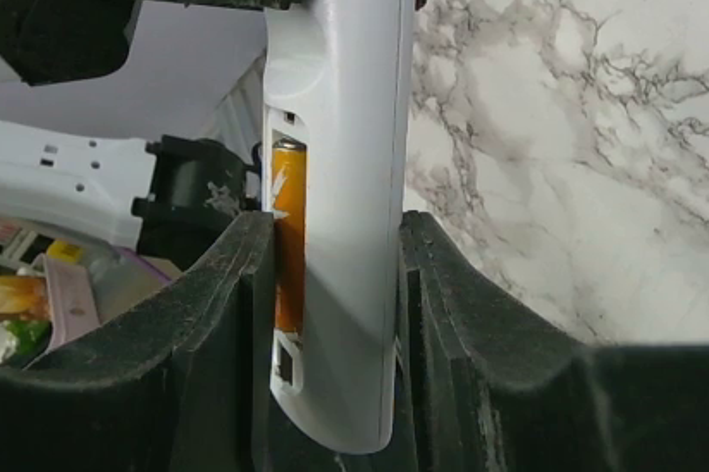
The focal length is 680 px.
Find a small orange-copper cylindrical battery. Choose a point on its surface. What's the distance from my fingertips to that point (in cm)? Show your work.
Where the fingertips would meet: pixel (341, 227), depth ≈ 14.9 cm
Small orange-copper cylindrical battery: pixel (289, 155), depth ≈ 13.6 cm
Ahead = object depth - fingertip depth = 13.6 - 14.9 = -1.3 cm
Right of the fingertips ≈ -1.0 cm
Down from the fingertips ≈ -1.6 cm
Total distance = sqrt(ahead^2 + right^2 + down^2) = sqrt((-1.3)^2 + (-1.0)^2 + (-1.6)^2) = 2.3 cm
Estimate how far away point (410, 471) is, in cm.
39.8
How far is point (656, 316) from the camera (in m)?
0.332
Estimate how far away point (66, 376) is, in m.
0.063
